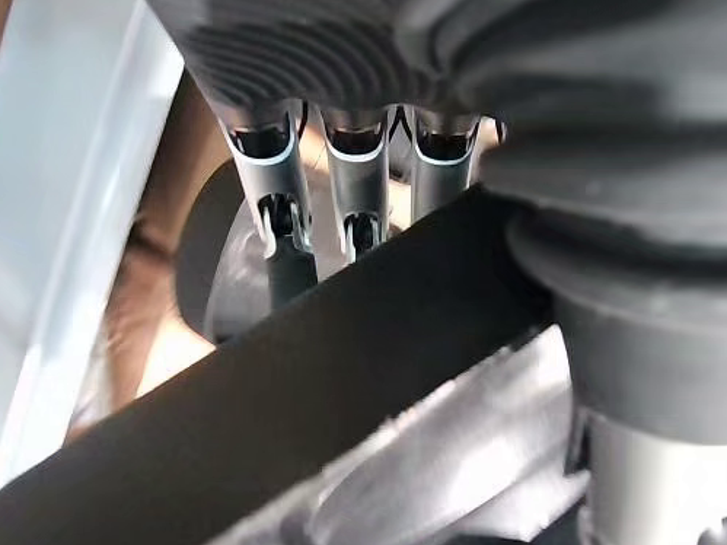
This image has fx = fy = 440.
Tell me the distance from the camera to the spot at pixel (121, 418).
0.083 m.
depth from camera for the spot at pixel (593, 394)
0.066 m.
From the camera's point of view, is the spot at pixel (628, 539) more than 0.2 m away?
No.
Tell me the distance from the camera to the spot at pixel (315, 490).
0.072 m.
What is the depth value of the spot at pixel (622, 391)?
0.060 m.
